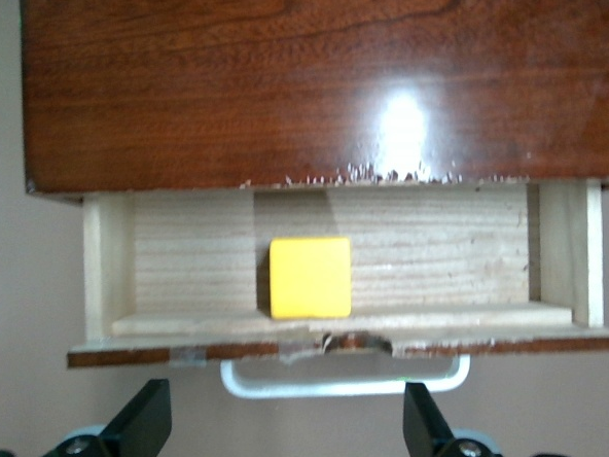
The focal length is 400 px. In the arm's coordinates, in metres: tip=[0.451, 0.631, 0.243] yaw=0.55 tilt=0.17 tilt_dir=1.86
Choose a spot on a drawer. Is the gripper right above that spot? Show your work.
Drawer: pixel (191, 266)
Going straight down, the gripper lands at: (292, 356)
Error right in the picture: about -0.072 m
Error up in the picture: about 0.052 m
Picture right, in the arm's axes = (cos(yaw), sin(yaw)) = (cos(0.55), sin(0.55)) = (0.853, 0.523)
Picture up, in the arm's axes = (-sin(yaw), cos(yaw)) = (-0.523, 0.853)
Move = error right * picture right + error up * picture up = -0.072 * (0.853, 0.523) + 0.052 * (-0.523, 0.853) = (-0.089, 0.007) m
Target = tip + move = (0.451, 0.631) + (-0.089, 0.007) = (0.362, 0.638) m
Distance to move = sqrt((-0.089)^2 + 0.007^2) = 0.089 m
Lined up (within 0.02 m)? 0.089 >= 0.02, so no
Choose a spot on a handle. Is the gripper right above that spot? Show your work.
Handle: pixel (346, 388)
Going straight down, the gripper lands at: (292, 356)
Error right in the picture: about 0.038 m
Error up in the picture: about -0.037 m
Picture right, in the arm's axes = (cos(yaw), sin(yaw)) = (cos(0.55), sin(0.55)) = (0.853, 0.523)
Picture up, in the arm's axes = (-sin(yaw), cos(yaw)) = (-0.523, 0.853)
Move = error right * picture right + error up * picture up = 0.038 * (0.853, 0.523) + (-0.037) * (-0.523, 0.853) = (0.052, -0.012) m
Target = tip + move = (0.451, 0.631) + (0.052, -0.012) = (0.503, 0.619) m
Distance to move = sqrt(0.052^2 + (-0.012)^2) = 0.053 m
Lined up (within 0.02 m)? 0.053 >= 0.02, so no
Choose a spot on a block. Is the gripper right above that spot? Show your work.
Block: pixel (310, 277)
Going straight down, the gripper lands at: (292, 356)
Error right in the picture: about 0.011 m
Error up in the picture: about 0.045 m
Picture right, in the arm's axes = (cos(yaw), sin(yaw)) = (cos(0.55), sin(0.55)) = (0.853, 0.523)
Picture up, in the arm's axes = (-sin(yaw), cos(yaw)) = (-0.523, 0.853)
Move = error right * picture right + error up * picture up = 0.011 * (0.853, 0.523) + 0.045 * (-0.523, 0.853) = (-0.014, 0.044) m
Target = tip + move = (0.451, 0.631) + (-0.014, 0.044) = (0.437, 0.675) m
Distance to move = sqrt((-0.014)^2 + 0.044^2) = 0.046 m
Lined up (within 0.02 m)? 0.046 >= 0.02, so no
